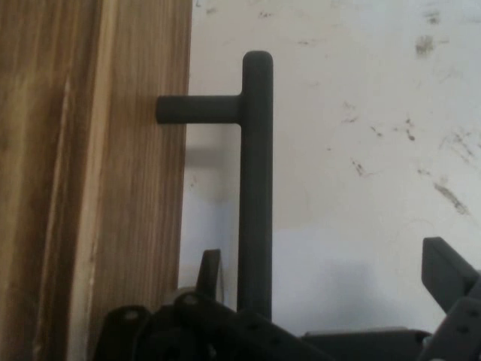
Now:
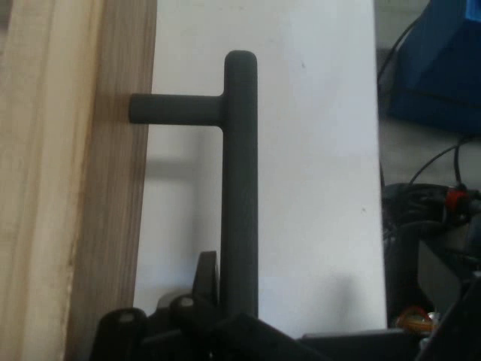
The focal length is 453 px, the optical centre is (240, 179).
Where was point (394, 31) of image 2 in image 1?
out of view
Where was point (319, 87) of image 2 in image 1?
out of view
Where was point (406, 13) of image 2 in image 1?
out of view
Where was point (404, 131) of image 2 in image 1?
out of view
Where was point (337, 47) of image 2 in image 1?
out of view
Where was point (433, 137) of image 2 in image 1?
out of view
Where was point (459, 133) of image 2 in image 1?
out of view
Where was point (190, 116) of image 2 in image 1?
moved
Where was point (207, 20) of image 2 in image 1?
out of view
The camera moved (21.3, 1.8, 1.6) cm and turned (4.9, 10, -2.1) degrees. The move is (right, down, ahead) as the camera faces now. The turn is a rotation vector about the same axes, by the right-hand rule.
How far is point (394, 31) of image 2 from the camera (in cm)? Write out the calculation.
Same point in image 1: out of view, so can't triangulate
Estimated depth ~ 96.4 cm
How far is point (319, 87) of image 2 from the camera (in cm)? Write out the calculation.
Same point in image 1: out of view, so can't triangulate
Estimated depth ~ 28.6 cm
